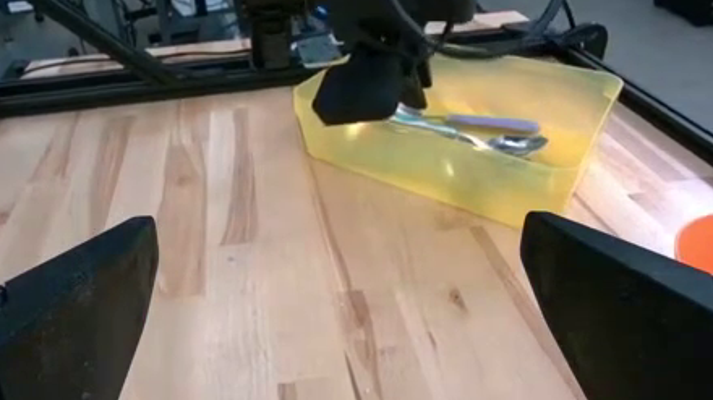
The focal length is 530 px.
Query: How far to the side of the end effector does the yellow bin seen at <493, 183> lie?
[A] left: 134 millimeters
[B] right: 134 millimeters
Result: [B] right: 134 millimeters
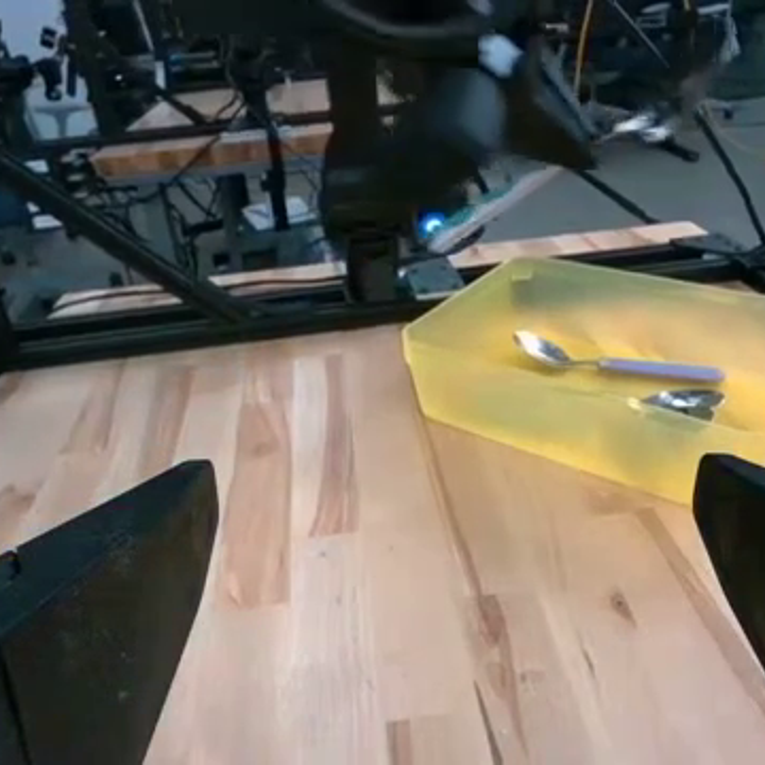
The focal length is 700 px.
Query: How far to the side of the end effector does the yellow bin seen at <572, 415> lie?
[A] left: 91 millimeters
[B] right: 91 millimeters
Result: [B] right: 91 millimeters
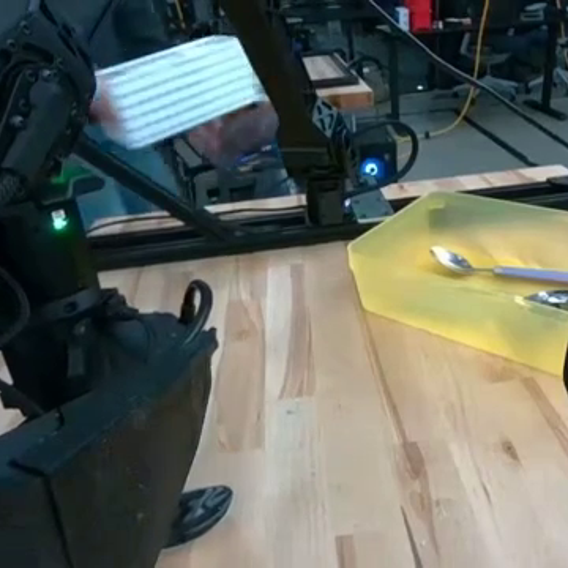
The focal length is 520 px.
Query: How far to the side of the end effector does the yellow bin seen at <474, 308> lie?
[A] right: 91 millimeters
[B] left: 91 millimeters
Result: [A] right: 91 millimeters
